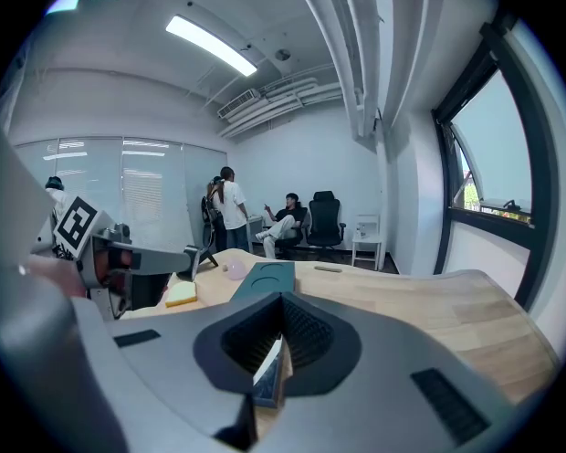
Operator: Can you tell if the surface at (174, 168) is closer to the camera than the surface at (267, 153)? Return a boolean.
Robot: true
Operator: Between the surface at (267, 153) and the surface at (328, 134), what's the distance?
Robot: 1.30 meters
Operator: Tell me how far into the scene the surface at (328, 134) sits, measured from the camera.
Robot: 2.11 meters
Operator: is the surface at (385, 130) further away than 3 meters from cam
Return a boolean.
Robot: false
